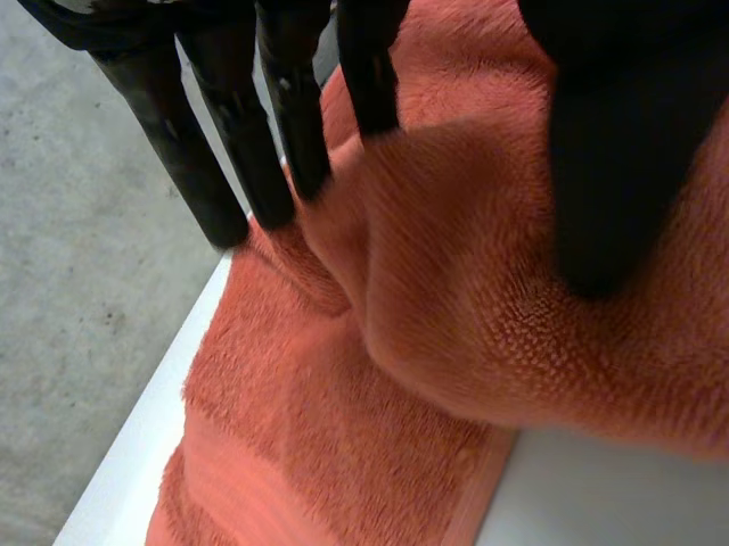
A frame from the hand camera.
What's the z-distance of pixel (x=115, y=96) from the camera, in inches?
In camera coordinates, pixel (x=115, y=96) has a depth of 24.3 inches.
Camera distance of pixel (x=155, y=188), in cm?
Pixel (x=155, y=188) appears at a camera distance of 61.5 centimetres.
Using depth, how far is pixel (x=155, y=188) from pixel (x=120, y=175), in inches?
Measured in 3D, the distance from pixel (x=155, y=188) to pixel (x=120, y=175) is 1.8 inches.
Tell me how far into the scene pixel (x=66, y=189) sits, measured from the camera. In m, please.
The depth of pixel (x=66, y=189) is 0.535 metres.
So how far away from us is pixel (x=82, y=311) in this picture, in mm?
The camera sees pixel (x=82, y=311) at a depth of 503 millimetres.
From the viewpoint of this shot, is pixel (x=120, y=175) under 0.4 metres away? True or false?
False.
